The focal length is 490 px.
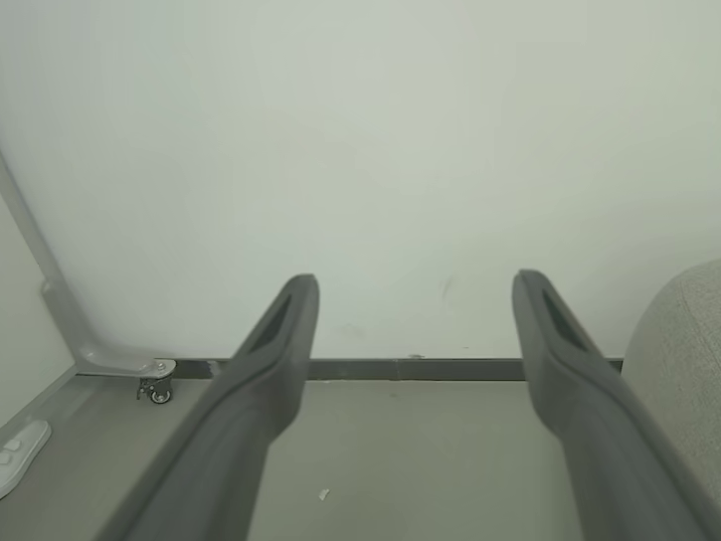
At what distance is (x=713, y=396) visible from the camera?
0.325 meters

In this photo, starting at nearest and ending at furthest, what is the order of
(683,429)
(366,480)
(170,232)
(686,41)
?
(683,429), (686,41), (366,480), (170,232)

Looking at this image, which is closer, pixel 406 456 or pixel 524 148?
pixel 524 148

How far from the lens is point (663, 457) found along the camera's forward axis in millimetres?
64

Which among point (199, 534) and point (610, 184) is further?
point (610, 184)

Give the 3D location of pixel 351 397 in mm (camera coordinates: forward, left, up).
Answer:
(861, 15, -221)

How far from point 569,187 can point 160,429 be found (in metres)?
0.780

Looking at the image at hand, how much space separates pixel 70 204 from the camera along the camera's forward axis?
0.849 metres

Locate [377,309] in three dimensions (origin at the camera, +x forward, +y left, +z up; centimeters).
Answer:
(80.8, -2.9, -6.4)

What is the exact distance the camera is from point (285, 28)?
617 mm

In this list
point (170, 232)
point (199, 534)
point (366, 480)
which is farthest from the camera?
point (170, 232)

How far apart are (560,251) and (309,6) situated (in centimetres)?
45.9

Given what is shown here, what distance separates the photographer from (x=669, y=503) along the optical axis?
59 mm

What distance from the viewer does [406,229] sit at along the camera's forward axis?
2.362 feet

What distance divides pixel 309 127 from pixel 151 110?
0.790 ft

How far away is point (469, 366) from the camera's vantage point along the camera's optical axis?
0.822 meters

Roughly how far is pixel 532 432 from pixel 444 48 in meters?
0.547

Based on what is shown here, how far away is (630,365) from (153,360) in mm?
803

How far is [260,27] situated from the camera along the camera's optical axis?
0.625m

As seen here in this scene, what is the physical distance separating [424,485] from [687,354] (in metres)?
0.418

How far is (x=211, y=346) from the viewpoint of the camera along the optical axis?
94.1cm

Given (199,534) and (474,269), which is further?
(474,269)

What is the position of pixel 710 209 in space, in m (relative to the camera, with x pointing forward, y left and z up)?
(0.598, -0.448, 0.078)
